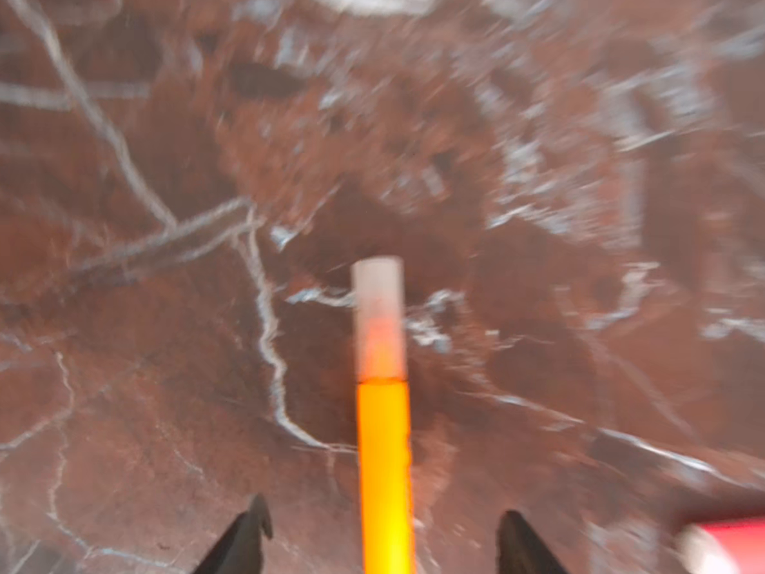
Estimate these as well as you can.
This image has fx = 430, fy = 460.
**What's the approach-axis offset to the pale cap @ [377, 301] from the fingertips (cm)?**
5.9

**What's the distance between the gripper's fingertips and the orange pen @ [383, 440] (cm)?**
3.6

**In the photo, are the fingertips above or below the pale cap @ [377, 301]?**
below

